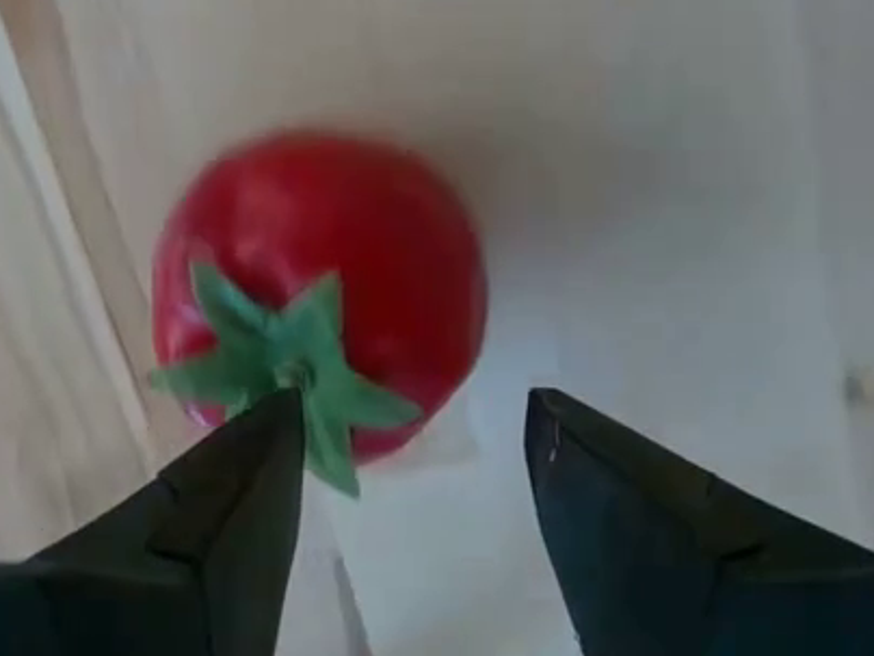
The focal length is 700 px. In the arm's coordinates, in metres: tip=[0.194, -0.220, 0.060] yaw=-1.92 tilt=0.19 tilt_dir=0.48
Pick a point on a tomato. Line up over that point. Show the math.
Tomato: pixel (319, 206)
Going straight down, the gripper lands at: (432, 371)
Offset right in the image ≈ -0.021 m
Offset up in the image ≈ 0.032 m
Image right, in the arm's axes = (cos(yaw), sin(yaw)) = (cos(-1.92), sin(-1.92)) = (-0.342, -0.940)
Image up, in the arm's axes = (-sin(yaw), cos(yaw)) = (0.940, -0.342)
Move = offset right * image right + offset up * image up = -0.021 * (-0.342, -0.940) + 0.032 * (0.940, -0.342) = (0.037, 0.009) m
Goal = tip + move = (0.194, -0.220) + (0.037, 0.009) = (0.231, -0.211) m
Length of the move = sqrt(0.037^2 + 0.009^2) = 0.038 m
Already lined up (within 0.02 m)? 0.038 >= 0.02, so no
